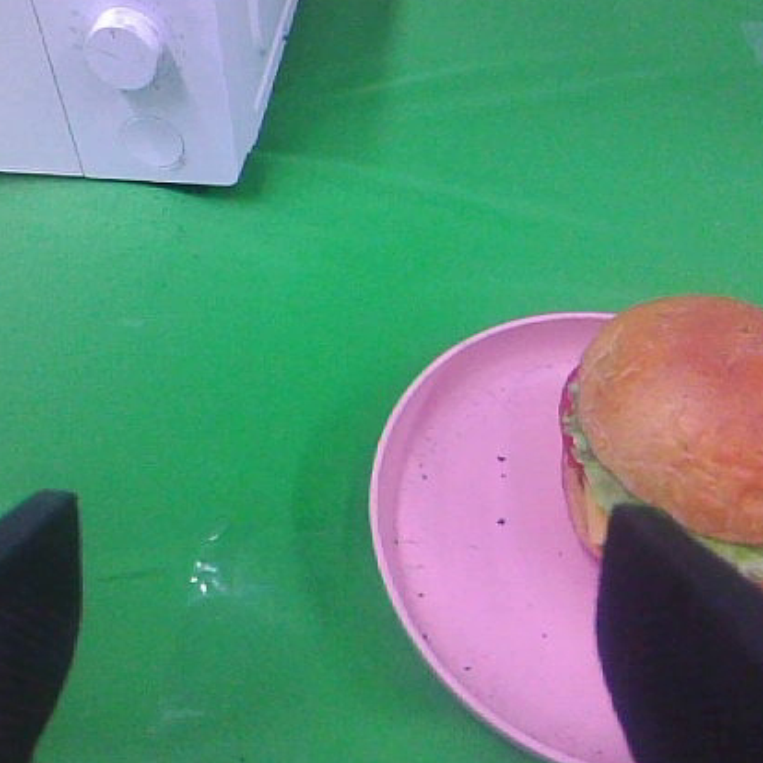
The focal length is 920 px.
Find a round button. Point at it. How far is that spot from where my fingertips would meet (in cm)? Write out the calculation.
Where the fingertips would meet: pixel (350, 561), depth: about 12.0 cm
Round button: pixel (124, 46), depth: about 44.9 cm
Forward = object depth - fingertip depth = 44.9 - 12.0 = 32.9 cm
Right of the fingertips: about -10.9 cm
Down from the fingertips: about -16.5 cm
Total distance = sqrt(forward^2 + right^2 + down^2) = sqrt(32.9^2 + (-10.9)^2 + (-16.5)^2) = 38.4 cm
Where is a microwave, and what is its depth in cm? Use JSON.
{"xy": [39, 43], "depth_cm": 47.3}
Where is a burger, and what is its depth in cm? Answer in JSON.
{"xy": [706, 411], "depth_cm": 30.6}
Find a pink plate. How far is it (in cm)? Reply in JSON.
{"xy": [489, 575], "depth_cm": 37.5}
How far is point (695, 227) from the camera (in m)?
0.520
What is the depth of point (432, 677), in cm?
35.0
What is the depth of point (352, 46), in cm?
64.9
